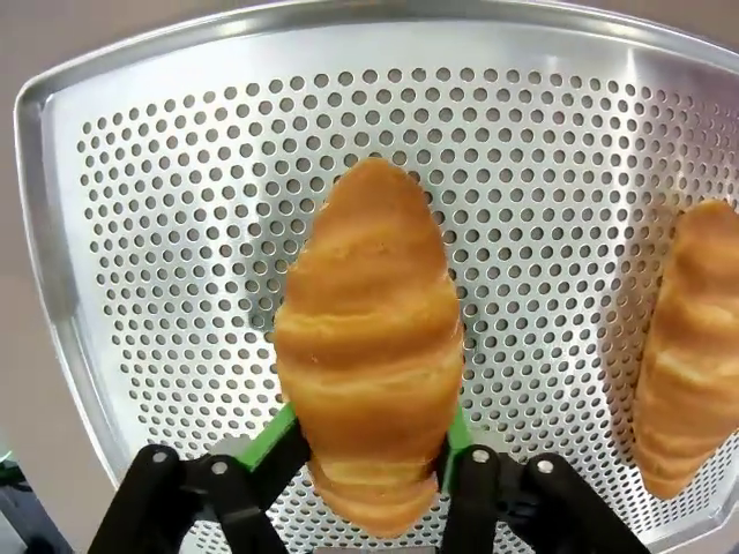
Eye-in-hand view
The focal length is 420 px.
**Question:** Could you check if the spot at pixel (648,202) is closer to the camera than 13 inches?
**Answer:** yep

**Question:** Give me the depth of the spot at pixel (61,305). In inches, please. A rough figure will do.
**Answer:** 6 inches

**Question:** camera to the spot at pixel (524,152) longer than camera to the spot at pixel (657,525)?
**Answer:** nope

**Question:** What depth does the camera see the spot at pixel (214,376) at? In inches, please. A rough figure will do.
**Answer:** 6 inches

**Question:** Find the depth of the spot at pixel (69,60). In inches, please. A rough figure will do.
**Answer:** 5 inches

**Question:** Taking 10 inches as the threshold, is the spot at pixel (230,224) beyond it from the camera?
**Answer:** nope

**Question:** Estimate the distance that separates the spot at pixel (524,152) and the spot at pixel (61,305). In inches, please. A rough figure will do.
**Answer:** 8 inches

**Question:** What's the as-the-crow-flies distance from the spot at pixel (648,202) to the spot at pixel (230,224)? In inches, please. A rough figure will do.
**Answer:** 6 inches

